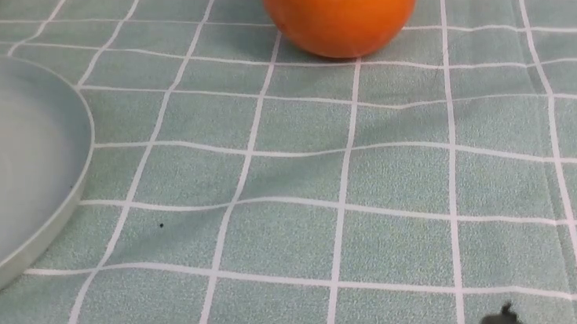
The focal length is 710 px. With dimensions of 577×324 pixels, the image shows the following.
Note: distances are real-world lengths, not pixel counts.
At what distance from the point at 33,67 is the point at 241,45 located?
0.114 meters

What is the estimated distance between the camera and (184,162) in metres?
0.338

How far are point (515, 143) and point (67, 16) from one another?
0.925ft

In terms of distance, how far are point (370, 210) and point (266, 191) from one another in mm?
48

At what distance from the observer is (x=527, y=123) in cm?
34.1

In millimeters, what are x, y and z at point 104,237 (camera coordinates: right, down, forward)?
(-78, 32, 304)

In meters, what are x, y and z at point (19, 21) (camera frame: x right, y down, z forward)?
(-0.165, -0.086, 0.447)

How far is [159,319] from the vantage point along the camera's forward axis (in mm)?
267

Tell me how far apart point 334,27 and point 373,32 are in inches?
0.85

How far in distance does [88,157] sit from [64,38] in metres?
0.139

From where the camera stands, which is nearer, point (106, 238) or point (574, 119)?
point (106, 238)

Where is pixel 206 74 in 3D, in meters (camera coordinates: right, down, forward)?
(-0.045, -0.048, 0.393)

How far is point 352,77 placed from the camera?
0.385m

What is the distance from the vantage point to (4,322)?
269mm

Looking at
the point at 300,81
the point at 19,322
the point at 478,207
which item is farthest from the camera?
the point at 300,81

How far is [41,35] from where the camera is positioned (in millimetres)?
431

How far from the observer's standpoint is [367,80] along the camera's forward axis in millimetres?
381

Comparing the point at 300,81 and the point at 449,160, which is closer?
the point at 449,160

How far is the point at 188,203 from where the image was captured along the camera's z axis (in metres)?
0.317

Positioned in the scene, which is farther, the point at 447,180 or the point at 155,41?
the point at 155,41

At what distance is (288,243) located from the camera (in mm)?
292

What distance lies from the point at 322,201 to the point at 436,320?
2.98 inches

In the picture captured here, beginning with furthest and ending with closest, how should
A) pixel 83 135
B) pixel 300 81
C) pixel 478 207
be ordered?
1. pixel 300 81
2. pixel 83 135
3. pixel 478 207
